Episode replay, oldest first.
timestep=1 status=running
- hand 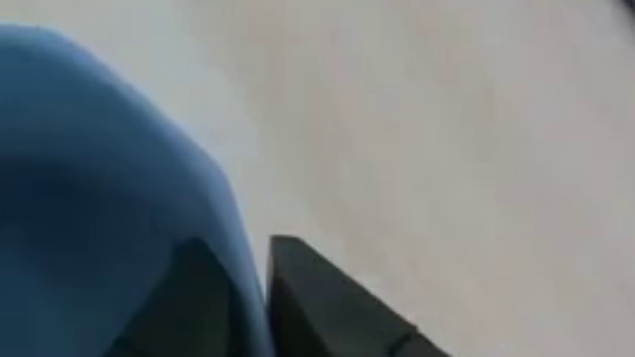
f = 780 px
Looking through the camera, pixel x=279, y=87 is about 10 inches away.
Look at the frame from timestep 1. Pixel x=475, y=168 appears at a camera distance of 11 inches.
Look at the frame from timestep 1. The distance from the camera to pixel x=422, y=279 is 11 inches.
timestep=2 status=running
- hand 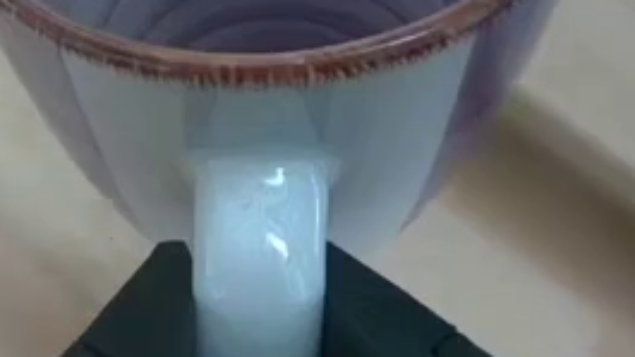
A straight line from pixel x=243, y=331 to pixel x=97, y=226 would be 6 inches long.
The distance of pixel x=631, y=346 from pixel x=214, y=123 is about 8 inches.
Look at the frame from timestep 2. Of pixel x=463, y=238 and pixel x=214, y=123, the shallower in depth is pixel x=214, y=123.
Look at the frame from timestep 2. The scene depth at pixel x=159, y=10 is 6 inches.
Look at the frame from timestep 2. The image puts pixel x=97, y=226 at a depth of 9 inches.
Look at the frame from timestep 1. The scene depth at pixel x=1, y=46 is 4 inches.
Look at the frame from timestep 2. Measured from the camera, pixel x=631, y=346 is 10 inches away.
